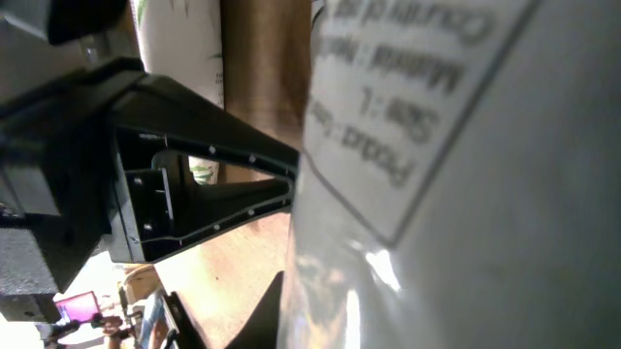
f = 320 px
In the depth comparison of the spot at (162, 217) and the spot at (103, 302), the closer one is the spot at (162, 217).
Measured from the camera, the closer of the spot at (253, 283) and the spot at (109, 302) is the spot at (253, 283).
Checking the spot at (265, 329) against the spot at (102, 301), the farther from the camera turns out to be the spot at (102, 301).
The spot at (138, 307) sits 2.0 metres from the camera.
